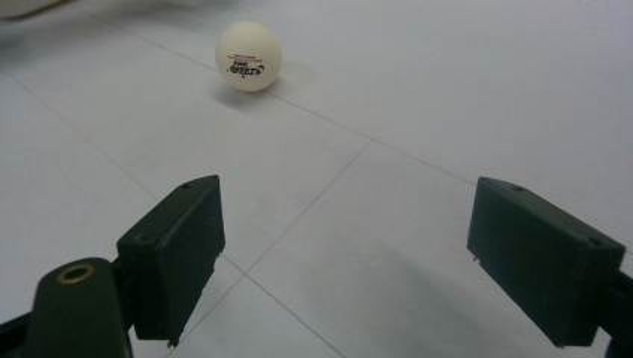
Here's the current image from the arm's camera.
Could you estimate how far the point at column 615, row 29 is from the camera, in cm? 22.0 centimetres
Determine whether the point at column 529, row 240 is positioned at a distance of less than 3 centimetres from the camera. nope
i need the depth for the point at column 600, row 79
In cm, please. 18.8 centimetres
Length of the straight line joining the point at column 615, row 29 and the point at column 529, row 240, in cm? 24.4 centimetres
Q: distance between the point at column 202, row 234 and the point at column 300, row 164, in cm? 9.1 centimetres
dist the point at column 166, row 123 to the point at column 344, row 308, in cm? 15.4 centimetres
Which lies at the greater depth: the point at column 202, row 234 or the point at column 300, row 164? the point at column 300, row 164
